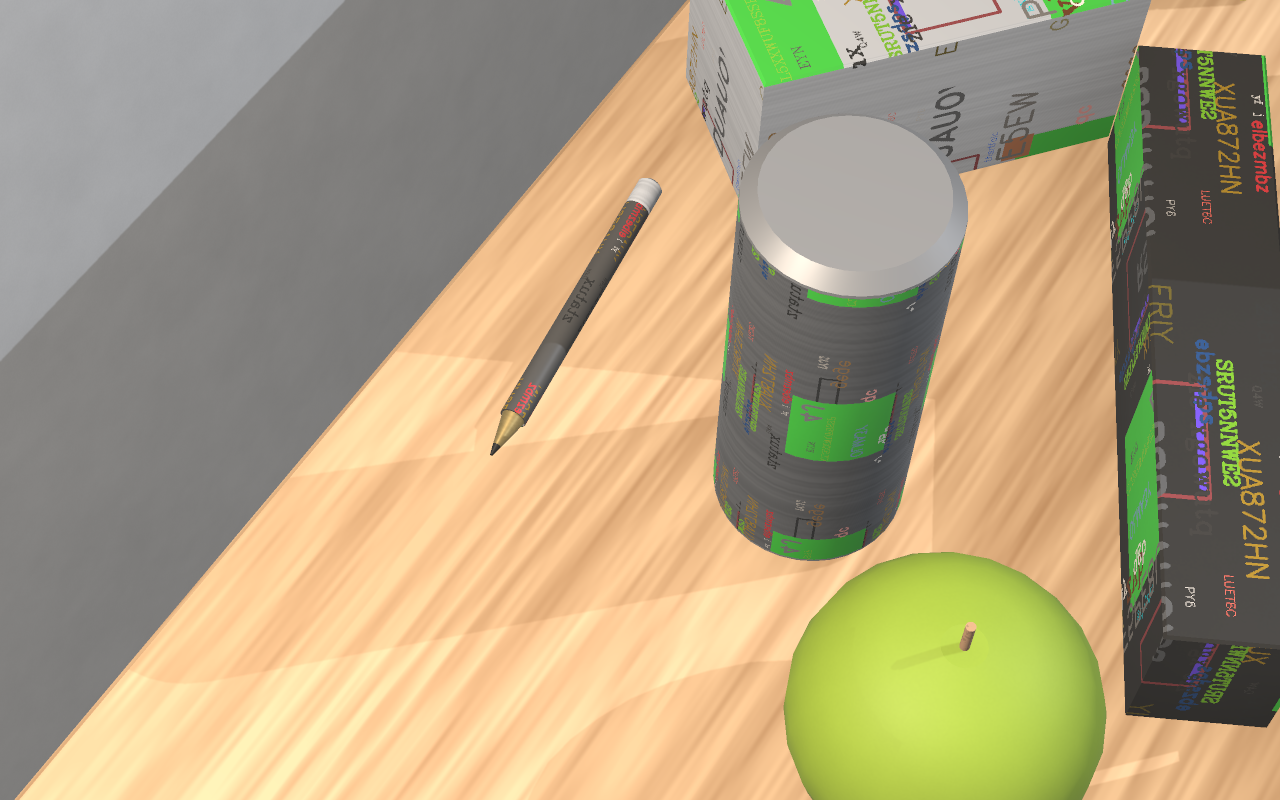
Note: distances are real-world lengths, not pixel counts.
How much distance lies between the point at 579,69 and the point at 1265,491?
2.943 ft

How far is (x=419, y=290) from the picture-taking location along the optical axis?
1.349 metres

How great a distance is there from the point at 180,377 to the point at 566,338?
1.782 ft

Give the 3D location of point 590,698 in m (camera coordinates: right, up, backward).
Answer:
(-0.013, -0.079, -0.580)

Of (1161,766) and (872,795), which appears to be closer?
(872,795)

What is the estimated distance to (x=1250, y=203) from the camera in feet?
2.009

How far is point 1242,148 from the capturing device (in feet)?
2.043

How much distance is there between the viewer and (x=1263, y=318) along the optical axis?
591mm

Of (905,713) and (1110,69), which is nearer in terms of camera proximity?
(905,713)

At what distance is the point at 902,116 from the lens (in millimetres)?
640

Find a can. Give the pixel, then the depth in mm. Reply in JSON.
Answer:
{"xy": [833, 329], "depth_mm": 503}

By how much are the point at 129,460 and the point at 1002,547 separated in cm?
63.3

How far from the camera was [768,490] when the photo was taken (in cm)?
57.3

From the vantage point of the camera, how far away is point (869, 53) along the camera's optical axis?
0.615m

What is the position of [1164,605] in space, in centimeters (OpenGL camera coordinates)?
(13.0, -5.1, -54.5)

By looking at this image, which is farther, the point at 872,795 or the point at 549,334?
the point at 549,334

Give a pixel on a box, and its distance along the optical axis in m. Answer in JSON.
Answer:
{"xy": [1197, 386], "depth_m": 0.579}

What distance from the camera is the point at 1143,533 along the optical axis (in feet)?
1.889
